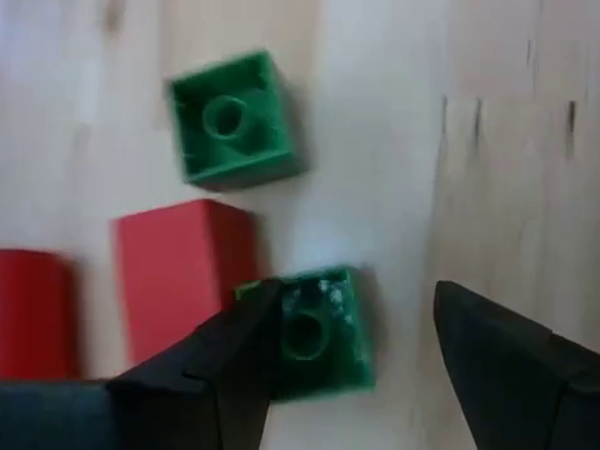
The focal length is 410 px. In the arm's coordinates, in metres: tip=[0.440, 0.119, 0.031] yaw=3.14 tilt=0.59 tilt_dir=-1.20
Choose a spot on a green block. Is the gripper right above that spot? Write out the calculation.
Green block: pixel (320, 331)
Spot straight below the gripper: (362, 299)
Error right in the picture ≈ -0.011 m
Error up in the picture ≈ -0.009 m
Picture right, in the arm's axes = (cos(yaw), sin(yaw)) = (cos(3.14), sin(3.14)) = (-1.000, 0.002)
Picture up, in the arm's axes = (-sin(yaw), cos(yaw)) = (-0.002, -1.000)
Move = error right × picture right + error up × picture up = -0.011 × (-1.000, 0.002) + (-0.009) × (-0.002, -1.000) = (0.011, 0.009) m
Goal = tip + move = (0.440, 0.119) + (0.011, 0.009) = (0.451, 0.128) m
Distance to move = √(0.011² + 0.009²) = 0.014 m
Lined up (within 0.02 m)? 0.014 < 0.02, so yes
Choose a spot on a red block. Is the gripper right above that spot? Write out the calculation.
Red block: pixel (181, 270)
Spot straight below the gripper: (362, 299)
Error right in the picture ≈ -0.045 m
Error up in the picture ≈ 0.007 m
Picture right, in the arm's axes = (cos(yaw), sin(yaw)) = (cos(3.14), sin(3.14)) = (-1.000, 0.002)
Picture up, in the arm's axes = (-sin(yaw), cos(yaw)) = (-0.002, -1.000)
Move = error right × picture right + error up × picture up = -0.045 × (-1.000, 0.002) + 0.007 × (-0.002, -1.000) = (0.045, -0.007) m
Goal = tip + move = (0.440, 0.119) + (0.045, -0.007) = (0.485, 0.112) m
Distance to move = √(0.045² + (-0.007)²) = 0.046 m
Lined up (within 0.02 m)? 0.046 ≥ 0.02, so no
